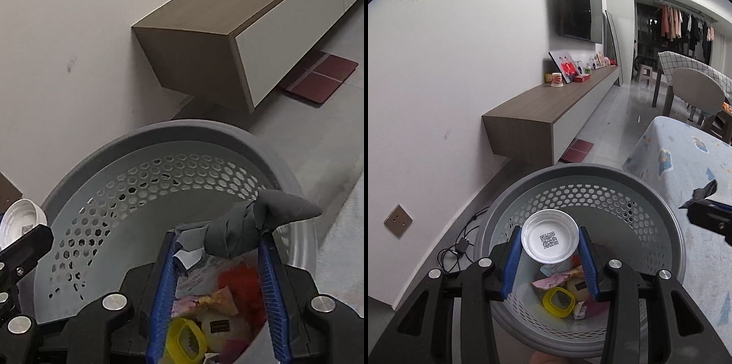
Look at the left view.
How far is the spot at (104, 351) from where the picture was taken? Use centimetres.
6.4 centimetres
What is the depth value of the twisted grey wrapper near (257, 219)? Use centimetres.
11.8 centimetres
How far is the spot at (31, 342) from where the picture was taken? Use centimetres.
6.6 centimetres
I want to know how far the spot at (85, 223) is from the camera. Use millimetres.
341 millimetres
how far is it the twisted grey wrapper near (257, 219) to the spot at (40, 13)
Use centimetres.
67.5 centimetres
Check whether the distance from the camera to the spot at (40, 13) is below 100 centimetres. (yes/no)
yes
